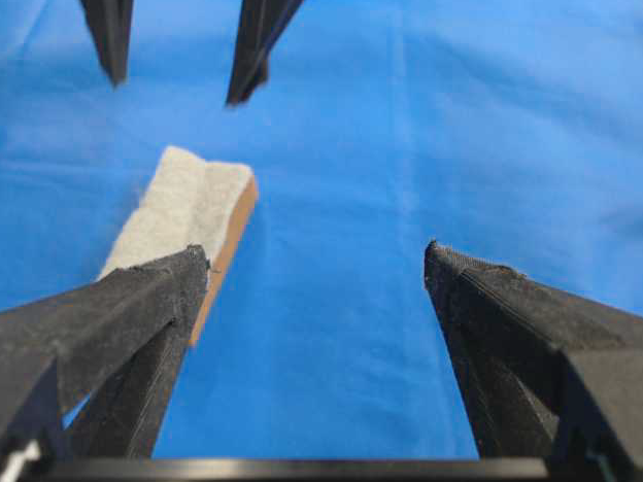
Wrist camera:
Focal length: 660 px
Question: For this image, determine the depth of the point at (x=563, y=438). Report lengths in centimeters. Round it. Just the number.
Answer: 9

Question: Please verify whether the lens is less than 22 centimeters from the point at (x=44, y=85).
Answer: Nope

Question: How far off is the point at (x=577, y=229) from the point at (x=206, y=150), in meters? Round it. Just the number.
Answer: 0.24

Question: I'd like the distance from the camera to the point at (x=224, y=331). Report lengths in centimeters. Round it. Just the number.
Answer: 36

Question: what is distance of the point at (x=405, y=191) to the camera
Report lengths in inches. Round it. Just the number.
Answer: 16

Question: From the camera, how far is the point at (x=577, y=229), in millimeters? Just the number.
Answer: 411

